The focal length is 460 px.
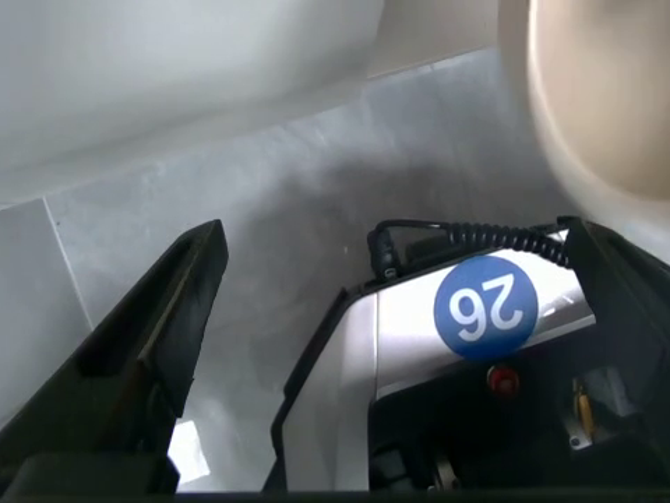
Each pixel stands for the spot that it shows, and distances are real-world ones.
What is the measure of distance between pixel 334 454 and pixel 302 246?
28.8cm

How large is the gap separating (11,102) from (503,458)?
49.8 centimetres

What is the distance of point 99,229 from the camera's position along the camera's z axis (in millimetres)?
621

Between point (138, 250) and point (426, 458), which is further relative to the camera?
point (138, 250)

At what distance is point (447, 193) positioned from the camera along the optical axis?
623mm

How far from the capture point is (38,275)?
58.3 centimetres

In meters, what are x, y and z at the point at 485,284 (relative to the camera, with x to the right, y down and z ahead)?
(0.137, 0.030, 0.406)

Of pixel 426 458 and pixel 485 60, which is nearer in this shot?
pixel 426 458

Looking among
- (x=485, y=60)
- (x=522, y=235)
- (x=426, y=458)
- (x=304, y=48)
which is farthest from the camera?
(x=485, y=60)

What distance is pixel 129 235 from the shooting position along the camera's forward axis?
622mm

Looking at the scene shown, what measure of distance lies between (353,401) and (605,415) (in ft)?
1.133

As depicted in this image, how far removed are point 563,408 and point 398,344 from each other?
21.2cm

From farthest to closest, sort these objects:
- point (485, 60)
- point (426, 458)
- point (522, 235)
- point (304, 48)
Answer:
point (485, 60), point (426, 458), point (522, 235), point (304, 48)

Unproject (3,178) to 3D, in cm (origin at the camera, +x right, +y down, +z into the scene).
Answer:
(-26.9, -6.0, 38.6)

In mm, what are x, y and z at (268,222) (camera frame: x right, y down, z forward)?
(-88, -38, 623)

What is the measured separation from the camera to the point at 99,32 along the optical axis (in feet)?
0.659

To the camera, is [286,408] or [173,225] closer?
[286,408]

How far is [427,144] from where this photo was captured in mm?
614

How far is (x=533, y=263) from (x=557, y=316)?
0.191ft

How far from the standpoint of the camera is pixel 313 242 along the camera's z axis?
62.7 cm

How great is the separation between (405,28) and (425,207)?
0.756 ft

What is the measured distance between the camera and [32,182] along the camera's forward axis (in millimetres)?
427

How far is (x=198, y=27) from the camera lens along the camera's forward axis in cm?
22.2
